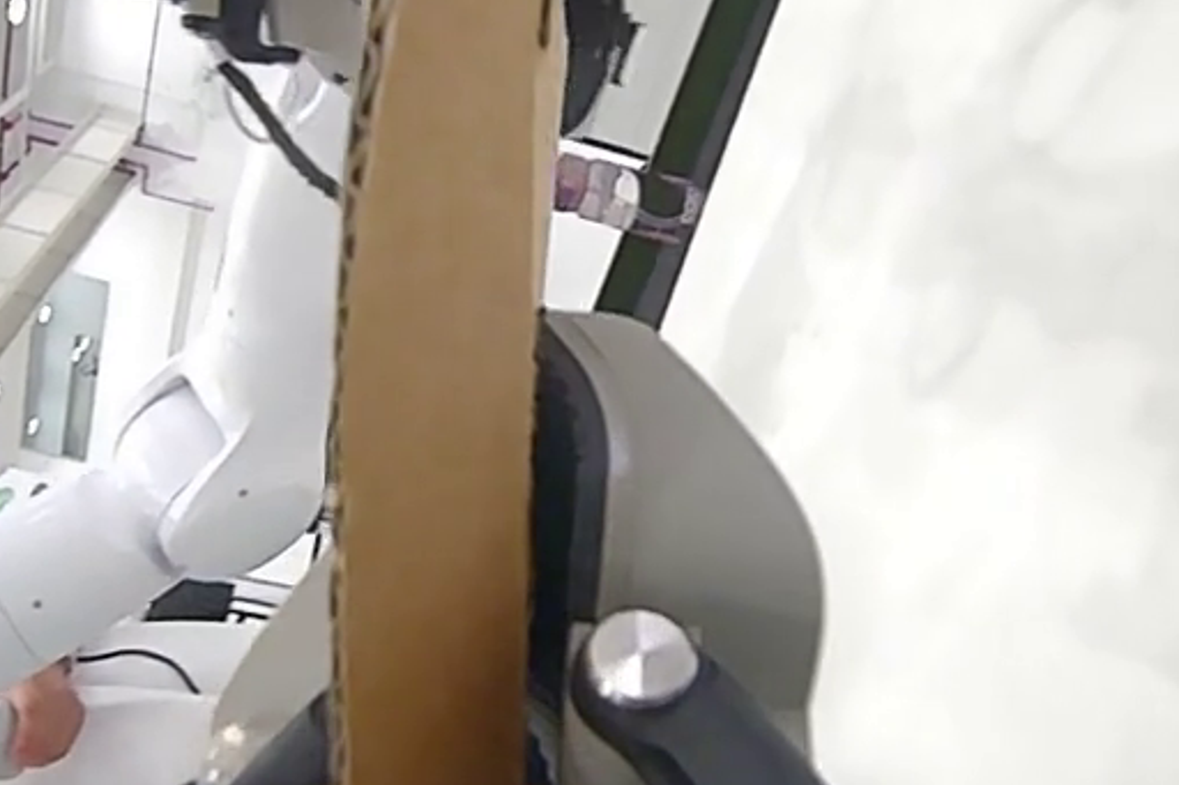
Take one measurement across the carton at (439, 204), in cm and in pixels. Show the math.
Real size ≈ 1.7 cm
Edge pixels: (343, 206), (552, 203)
Size in pixels = √((552 - 343)² + (206 - 203)²) = 209 px
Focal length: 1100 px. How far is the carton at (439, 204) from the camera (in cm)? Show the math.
Depth = focal length · real size / size in pixels = 1100 · 1.7 / 209 = 8.9 cm
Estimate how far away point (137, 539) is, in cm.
63.9
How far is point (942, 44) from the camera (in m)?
0.468
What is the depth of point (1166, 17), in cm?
33.9
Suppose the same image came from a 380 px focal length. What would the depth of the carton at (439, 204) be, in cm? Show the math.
Depth = focal length · real size / size in pixels = 380 · 1.7 / 209 = 3.1 cm
